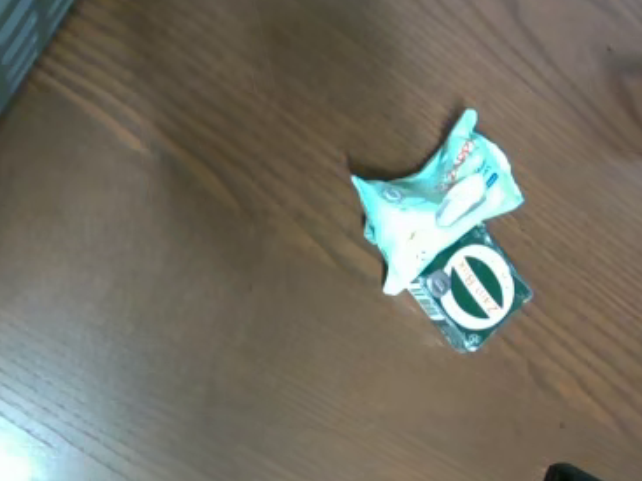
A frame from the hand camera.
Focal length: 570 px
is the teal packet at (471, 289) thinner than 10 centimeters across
Yes.
